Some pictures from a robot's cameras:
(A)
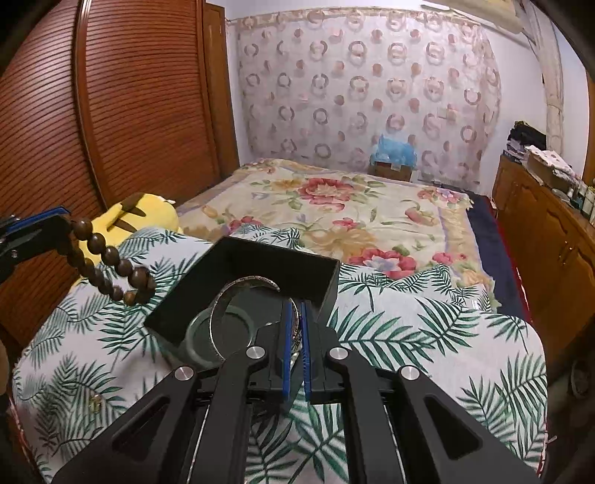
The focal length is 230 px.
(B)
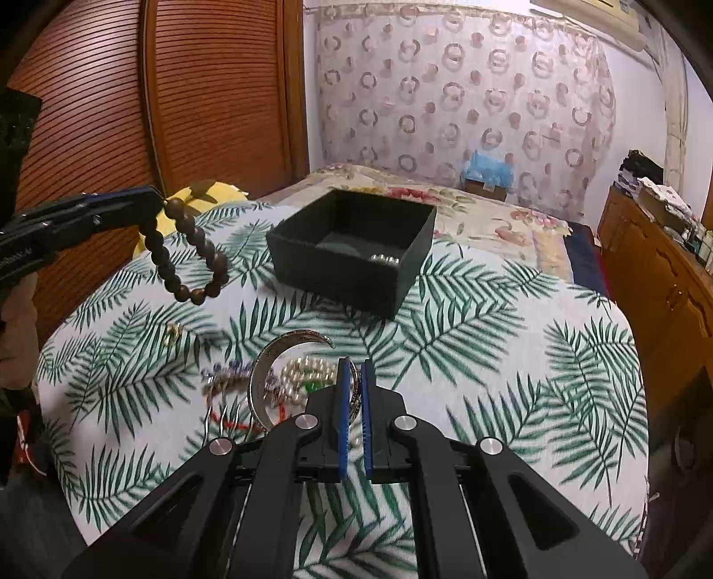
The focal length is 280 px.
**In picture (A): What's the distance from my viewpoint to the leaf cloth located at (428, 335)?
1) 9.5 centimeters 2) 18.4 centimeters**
2

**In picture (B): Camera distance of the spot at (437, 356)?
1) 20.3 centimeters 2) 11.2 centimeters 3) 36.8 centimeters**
1

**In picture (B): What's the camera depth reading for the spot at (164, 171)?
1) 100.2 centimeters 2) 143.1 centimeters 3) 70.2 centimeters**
3

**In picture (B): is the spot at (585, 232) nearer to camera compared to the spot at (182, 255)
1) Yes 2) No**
2

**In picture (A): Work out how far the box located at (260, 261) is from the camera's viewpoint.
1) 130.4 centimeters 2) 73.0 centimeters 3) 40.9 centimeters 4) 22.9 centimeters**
4

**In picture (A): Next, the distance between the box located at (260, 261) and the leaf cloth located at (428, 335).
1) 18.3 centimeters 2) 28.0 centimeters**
1

